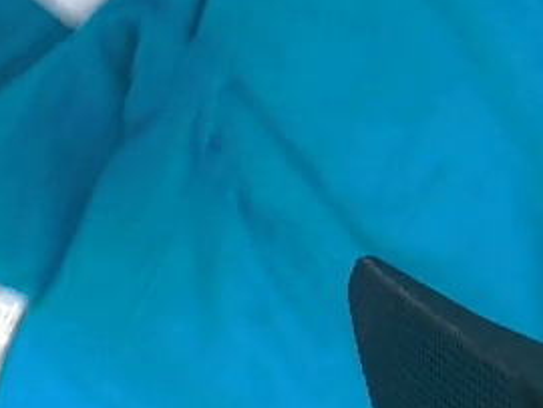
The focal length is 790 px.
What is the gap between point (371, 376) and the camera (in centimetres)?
14.1

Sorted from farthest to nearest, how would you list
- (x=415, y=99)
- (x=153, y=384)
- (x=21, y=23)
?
(x=153, y=384)
(x=415, y=99)
(x=21, y=23)

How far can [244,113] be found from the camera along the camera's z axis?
21.1 cm

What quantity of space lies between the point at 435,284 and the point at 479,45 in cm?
7.3

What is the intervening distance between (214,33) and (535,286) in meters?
0.126

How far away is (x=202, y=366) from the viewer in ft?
0.806

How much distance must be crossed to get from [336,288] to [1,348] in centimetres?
10.3

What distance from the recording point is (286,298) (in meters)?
0.240

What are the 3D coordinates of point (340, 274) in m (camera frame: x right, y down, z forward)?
(0.020, 0.021, 0.240)

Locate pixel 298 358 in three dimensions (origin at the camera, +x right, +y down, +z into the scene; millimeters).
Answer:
(8, 48, 250)

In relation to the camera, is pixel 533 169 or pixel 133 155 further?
pixel 533 169

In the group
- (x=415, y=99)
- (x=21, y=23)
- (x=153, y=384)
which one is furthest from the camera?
(x=153, y=384)

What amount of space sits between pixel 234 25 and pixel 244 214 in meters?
0.055

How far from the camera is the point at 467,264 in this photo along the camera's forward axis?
0.804ft

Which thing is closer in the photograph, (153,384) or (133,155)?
(133,155)

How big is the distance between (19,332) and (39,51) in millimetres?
88

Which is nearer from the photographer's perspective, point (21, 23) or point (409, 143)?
point (21, 23)

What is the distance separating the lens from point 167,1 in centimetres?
19.1

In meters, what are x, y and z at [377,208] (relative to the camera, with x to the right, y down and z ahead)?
(0.029, 0.001, 0.232)

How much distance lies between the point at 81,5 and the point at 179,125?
41 mm

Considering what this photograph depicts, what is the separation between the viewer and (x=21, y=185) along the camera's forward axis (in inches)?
7.68

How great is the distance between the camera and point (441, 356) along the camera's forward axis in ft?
0.357

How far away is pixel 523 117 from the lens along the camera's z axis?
0.227 meters
